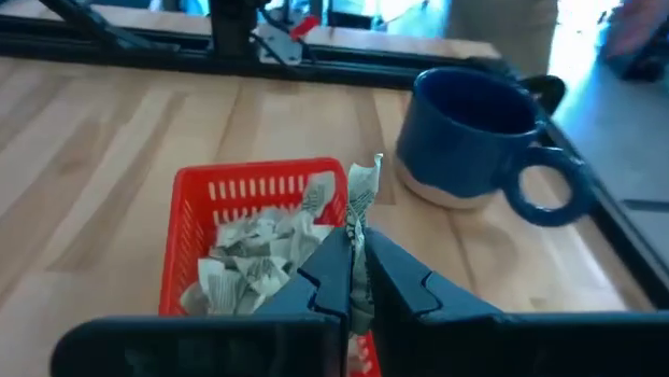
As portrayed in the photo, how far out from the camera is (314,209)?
24.3cm

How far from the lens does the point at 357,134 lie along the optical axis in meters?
0.378

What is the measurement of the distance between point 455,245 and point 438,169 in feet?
0.205

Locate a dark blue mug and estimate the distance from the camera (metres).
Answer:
(472, 135), 0.255 metres

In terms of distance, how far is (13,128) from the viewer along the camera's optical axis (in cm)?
32.2

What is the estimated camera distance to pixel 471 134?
0.255m

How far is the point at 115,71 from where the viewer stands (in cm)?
41.4

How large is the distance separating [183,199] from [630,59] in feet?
10.909

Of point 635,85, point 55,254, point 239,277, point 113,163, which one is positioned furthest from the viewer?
point 635,85

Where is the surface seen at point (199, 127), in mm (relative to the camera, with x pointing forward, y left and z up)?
(355, 138, 62)

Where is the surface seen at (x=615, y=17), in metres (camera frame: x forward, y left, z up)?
(2.687, -2.153, 1.303)

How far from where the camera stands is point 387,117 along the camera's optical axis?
0.406 meters

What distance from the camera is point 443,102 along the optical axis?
32.8 centimetres

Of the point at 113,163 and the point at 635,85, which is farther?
the point at 635,85

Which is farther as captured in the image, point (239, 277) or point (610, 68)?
point (610, 68)

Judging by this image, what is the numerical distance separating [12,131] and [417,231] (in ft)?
1.246

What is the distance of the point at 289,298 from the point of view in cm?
6.3

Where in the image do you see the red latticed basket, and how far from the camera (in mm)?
(251, 191), 252 mm

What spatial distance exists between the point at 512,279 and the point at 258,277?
0.195 meters
